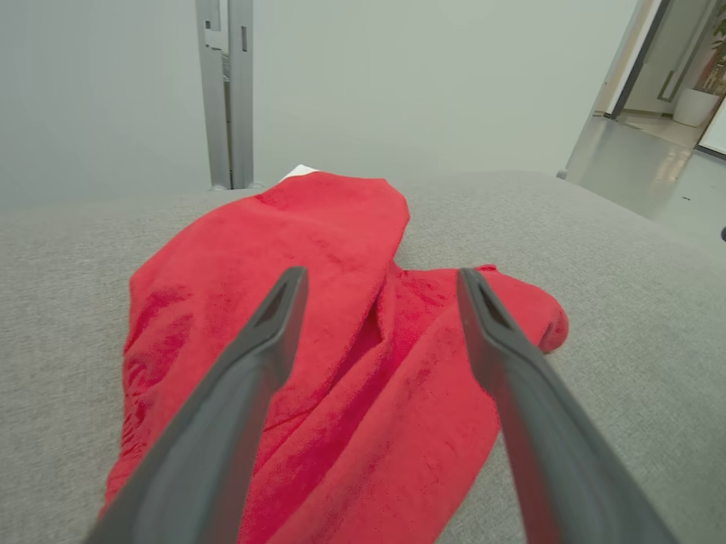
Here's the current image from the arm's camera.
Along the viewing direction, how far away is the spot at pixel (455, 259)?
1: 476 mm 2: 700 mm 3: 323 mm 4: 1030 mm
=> 3
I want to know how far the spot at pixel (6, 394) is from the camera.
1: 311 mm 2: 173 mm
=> 2
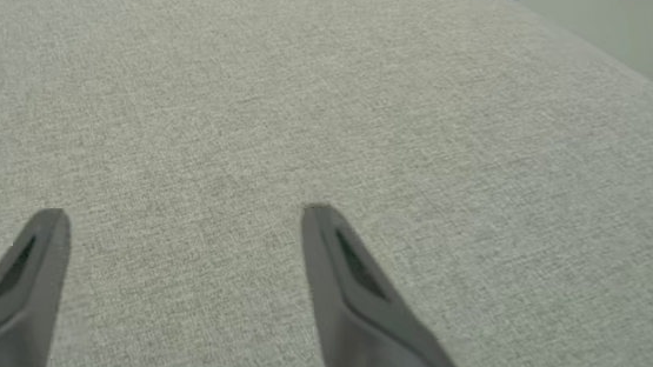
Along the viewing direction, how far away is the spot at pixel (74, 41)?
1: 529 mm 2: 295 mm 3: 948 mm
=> 2
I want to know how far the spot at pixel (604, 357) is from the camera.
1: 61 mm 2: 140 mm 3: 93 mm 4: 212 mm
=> 4
